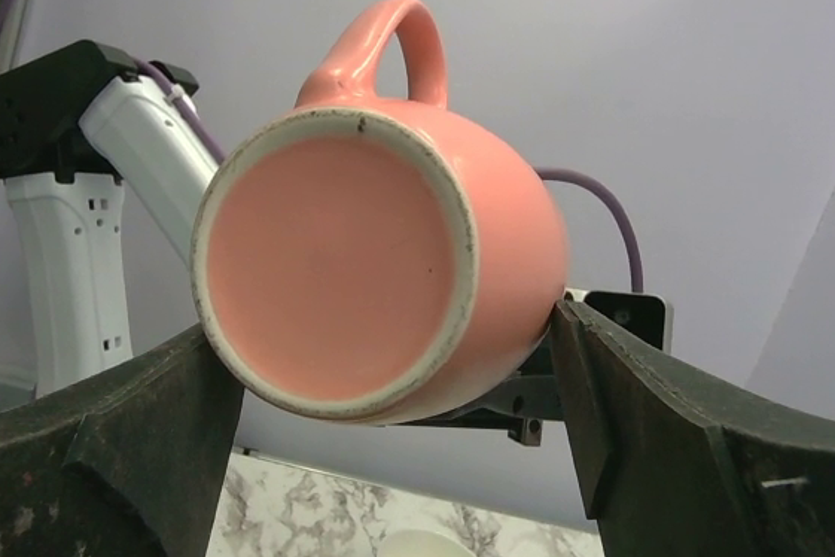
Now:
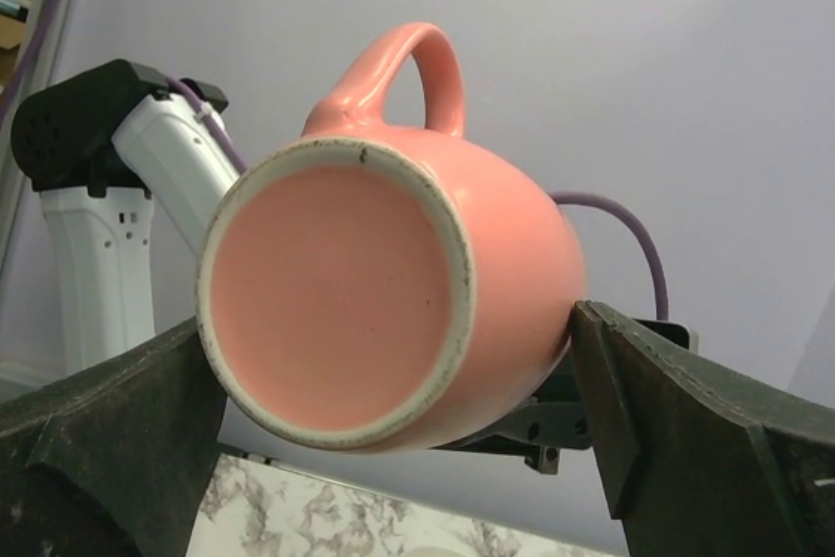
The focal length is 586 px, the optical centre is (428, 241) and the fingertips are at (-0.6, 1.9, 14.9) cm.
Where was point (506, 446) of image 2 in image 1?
[491, 419]
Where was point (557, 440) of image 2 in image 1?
[540, 412]
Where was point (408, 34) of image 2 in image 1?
[394, 7]
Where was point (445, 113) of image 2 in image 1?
[430, 88]
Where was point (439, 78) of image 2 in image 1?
[423, 53]
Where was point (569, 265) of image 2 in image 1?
[557, 236]
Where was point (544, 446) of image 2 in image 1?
[527, 418]
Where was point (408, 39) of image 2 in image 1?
[395, 11]
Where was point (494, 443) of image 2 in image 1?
[479, 417]
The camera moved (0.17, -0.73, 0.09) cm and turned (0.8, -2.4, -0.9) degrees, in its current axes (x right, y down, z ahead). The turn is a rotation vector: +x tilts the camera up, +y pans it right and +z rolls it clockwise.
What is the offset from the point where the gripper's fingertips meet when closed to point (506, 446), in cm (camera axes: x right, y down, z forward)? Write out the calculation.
In image 1: (491, 419)
Lens distortion: small
With the camera's turn undone = (491, 419) rotated by (-0.8, 2.4, 0.9) degrees = (513, 430)
Disparity in y = 430 − 446 = -16 px
Pixels from centre = 430 − 241 = 189 px
Depth = (focal length × move down − pixels from centre × move ahead) ÷ disparity = (586 × (-0.73) − 189 × 0.09) ÷ (-16) = (-427.78 − 17.01) ÷ (-16) = -444.79 ÷ (-16) = 27.8 cm
Right of the camera = (x − centre x) × depth ÷ focal length = (506 − 428) × 27.8 ÷ 586 = 3.7 cm
Down from the camera = (y − centre y) × depth ÷ focal length = (446 − 241) × 27.8 ÷ 586 = 9.7 cm
Offset = (right, down, depth) − fingertips = (3.7, 9.7, 27.8) − (-0.6, 1.9, 14.9) = (4.3, 7.8, 12.9) cm
Would the fingertips close on that exact spot? no
